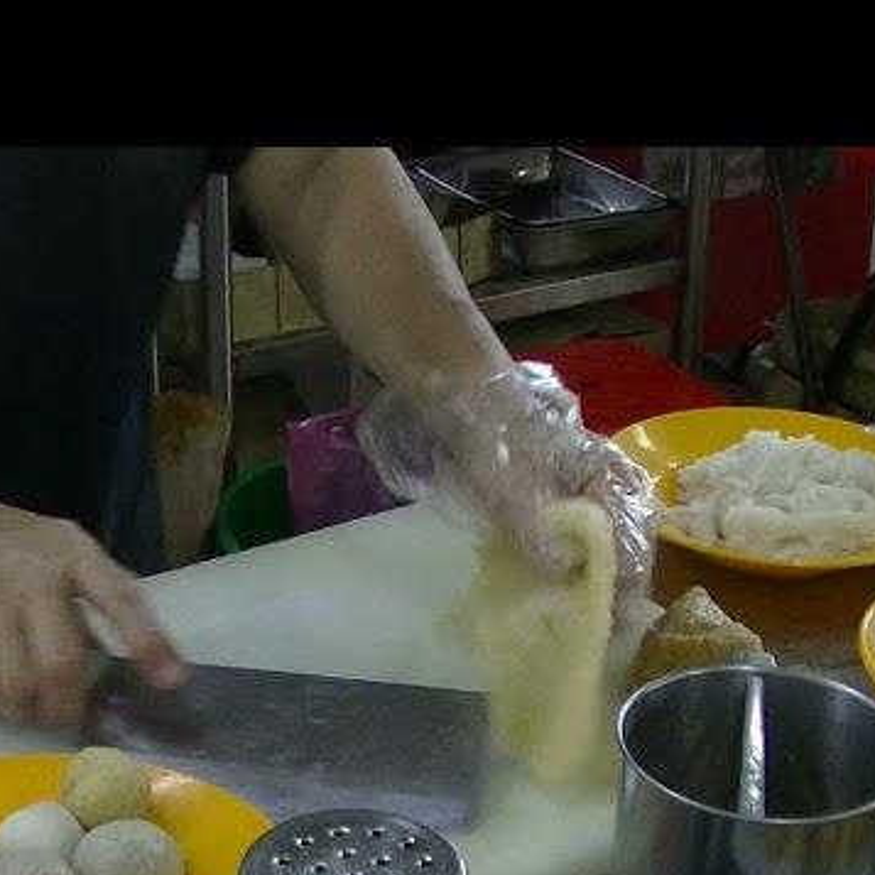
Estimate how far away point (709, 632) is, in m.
1.038
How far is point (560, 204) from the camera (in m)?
2.541
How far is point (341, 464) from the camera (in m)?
1.687
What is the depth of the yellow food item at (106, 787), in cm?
94.5
